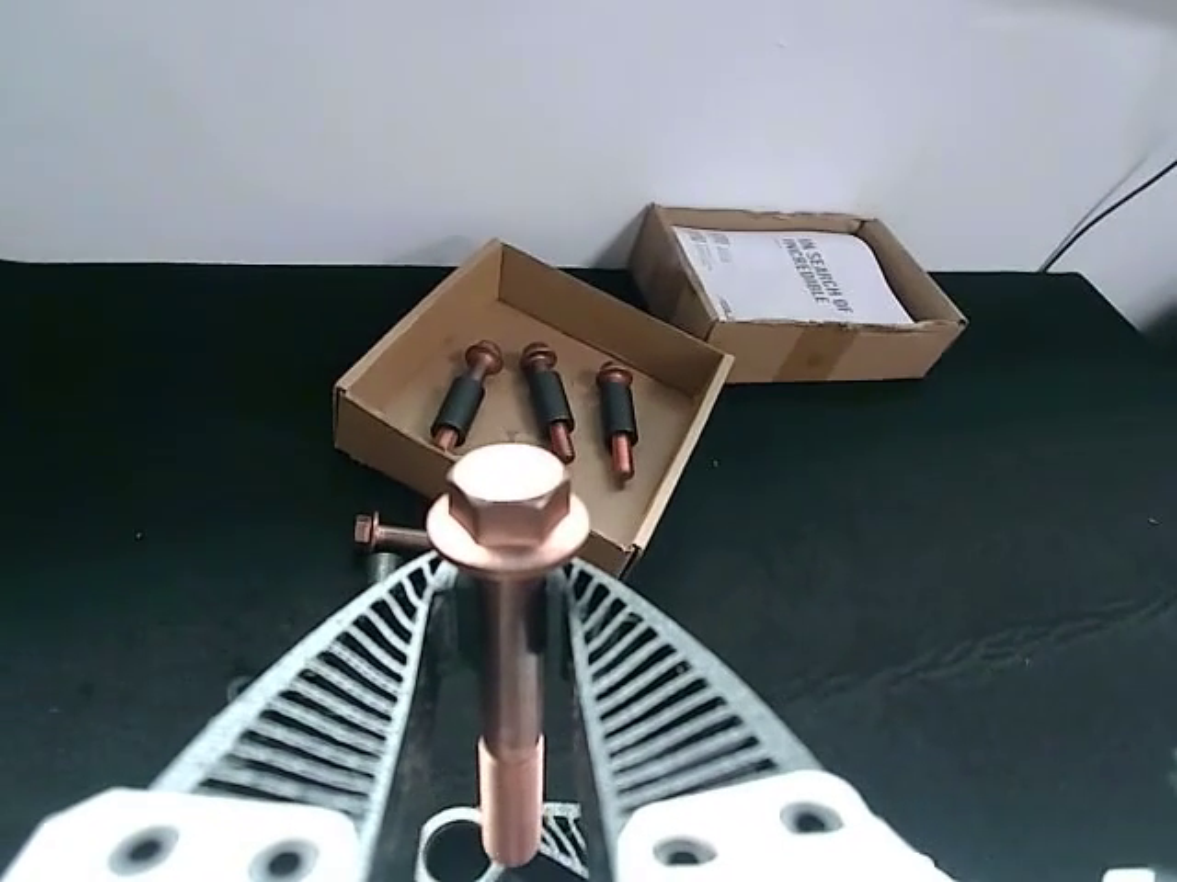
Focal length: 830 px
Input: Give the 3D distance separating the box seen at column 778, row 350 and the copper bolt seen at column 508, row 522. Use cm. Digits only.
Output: 45.7
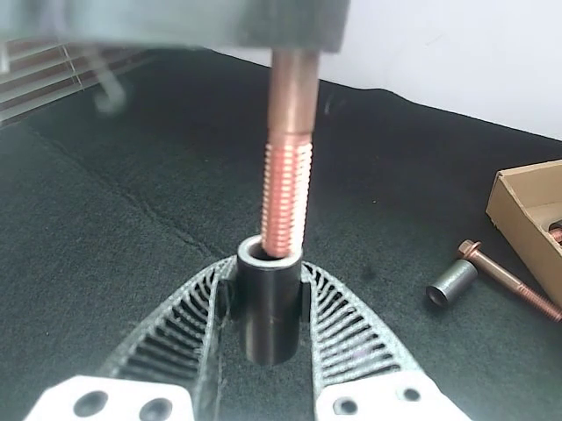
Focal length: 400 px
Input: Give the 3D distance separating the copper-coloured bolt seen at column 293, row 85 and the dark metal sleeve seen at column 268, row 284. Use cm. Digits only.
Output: 5.6
